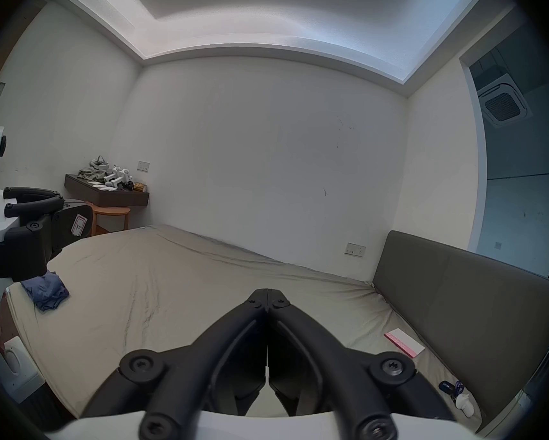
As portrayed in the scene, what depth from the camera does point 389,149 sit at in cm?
132.7

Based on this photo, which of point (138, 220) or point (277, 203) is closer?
point (277, 203)

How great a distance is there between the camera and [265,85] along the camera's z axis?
1359 millimetres

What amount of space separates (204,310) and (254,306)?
0.68 meters

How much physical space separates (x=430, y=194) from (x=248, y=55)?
6.603 ft

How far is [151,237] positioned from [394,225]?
6.382 ft

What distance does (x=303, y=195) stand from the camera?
142.7 cm

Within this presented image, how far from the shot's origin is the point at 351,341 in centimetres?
62.6

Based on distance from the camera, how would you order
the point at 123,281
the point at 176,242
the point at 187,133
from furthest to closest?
the point at 187,133
the point at 176,242
the point at 123,281

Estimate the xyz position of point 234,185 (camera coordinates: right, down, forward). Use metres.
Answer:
(-0.335, -0.281, 1.465)

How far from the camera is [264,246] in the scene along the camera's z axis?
148.7 cm

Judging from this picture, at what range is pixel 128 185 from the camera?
51.39 inches

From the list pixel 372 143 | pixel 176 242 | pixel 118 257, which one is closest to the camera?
pixel 118 257

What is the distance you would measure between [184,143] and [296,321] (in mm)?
1797

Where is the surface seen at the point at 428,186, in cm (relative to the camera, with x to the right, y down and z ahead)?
(109.6, -22.7, 97.3)

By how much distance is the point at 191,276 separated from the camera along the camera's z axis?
0.85 metres

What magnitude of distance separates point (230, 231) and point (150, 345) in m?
1.17

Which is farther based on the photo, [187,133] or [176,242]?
[187,133]

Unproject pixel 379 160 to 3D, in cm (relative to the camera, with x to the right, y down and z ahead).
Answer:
(90.5, -50.2, 134.6)

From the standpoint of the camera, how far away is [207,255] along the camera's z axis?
46.12 inches

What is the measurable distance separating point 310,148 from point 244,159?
1.794 feet

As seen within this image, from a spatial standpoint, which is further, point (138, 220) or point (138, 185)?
point (138, 220)

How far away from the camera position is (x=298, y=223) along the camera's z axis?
1449mm
